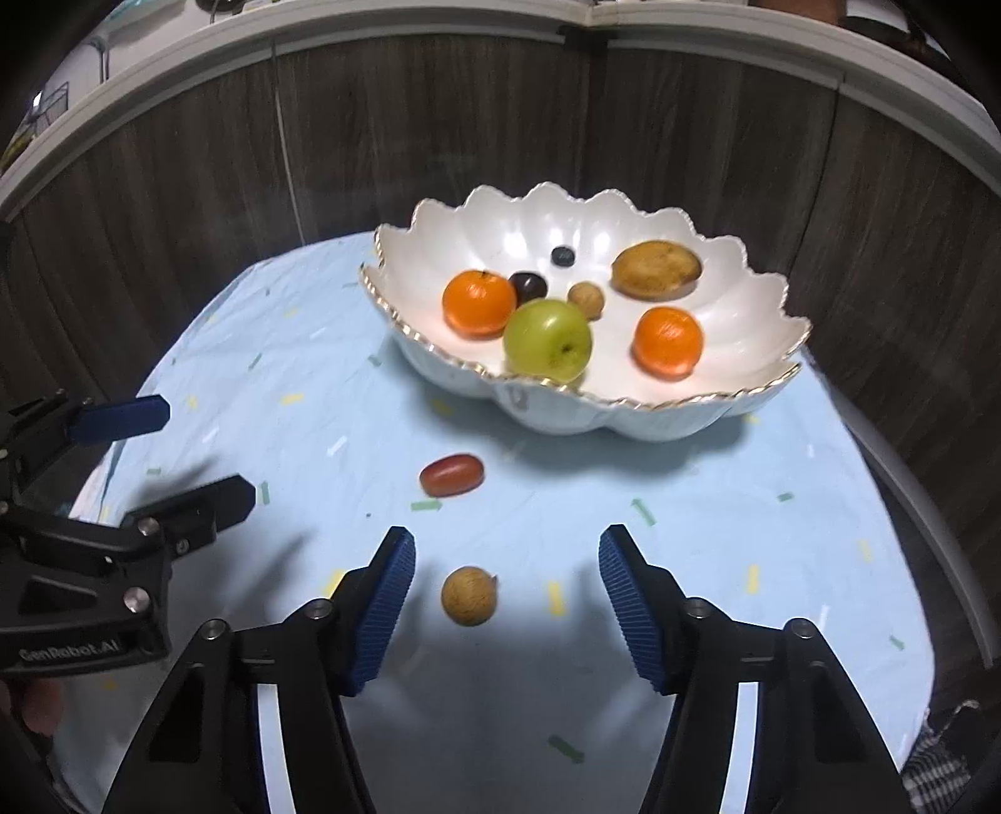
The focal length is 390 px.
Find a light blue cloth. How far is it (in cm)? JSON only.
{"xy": [289, 388], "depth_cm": 22.3}
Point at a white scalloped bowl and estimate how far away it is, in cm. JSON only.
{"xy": [498, 233], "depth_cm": 30.5}
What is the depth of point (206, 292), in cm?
37.2
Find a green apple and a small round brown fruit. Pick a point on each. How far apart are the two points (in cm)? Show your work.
Green apple: at (547, 337), depth ~ 18.8 cm
Small round brown fruit: at (585, 295), depth ~ 25.0 cm
Difference in the image plane ~ 5.8 cm
Depth difference = 25.0 - 18.8 = 6.2 cm
Distance = sqrt(difference in the image plane**2 + depth difference**2) = sqrt(5.8**2 + 6.2**2) = 8.5 cm
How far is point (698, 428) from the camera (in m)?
0.154
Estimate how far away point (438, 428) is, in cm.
20.6
